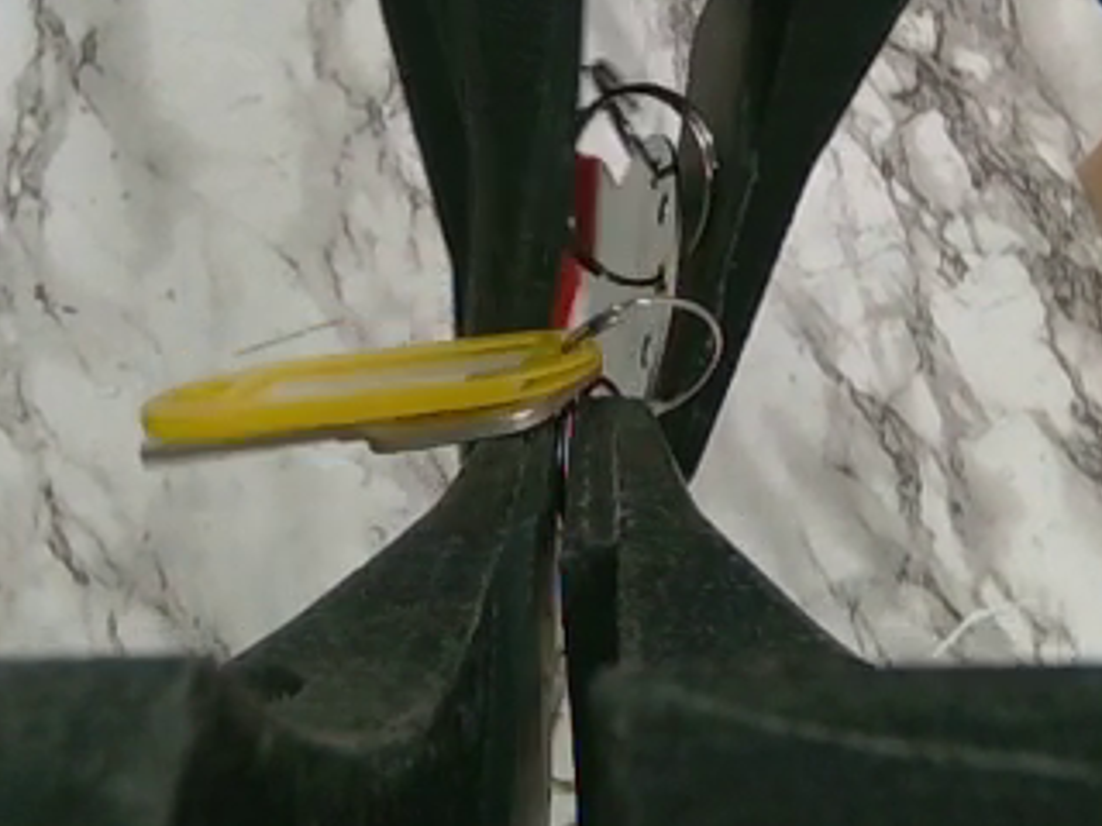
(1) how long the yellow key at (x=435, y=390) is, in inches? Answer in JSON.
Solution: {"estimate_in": 1.8}
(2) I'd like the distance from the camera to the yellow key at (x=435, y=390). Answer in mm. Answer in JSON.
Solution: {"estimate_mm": 134}
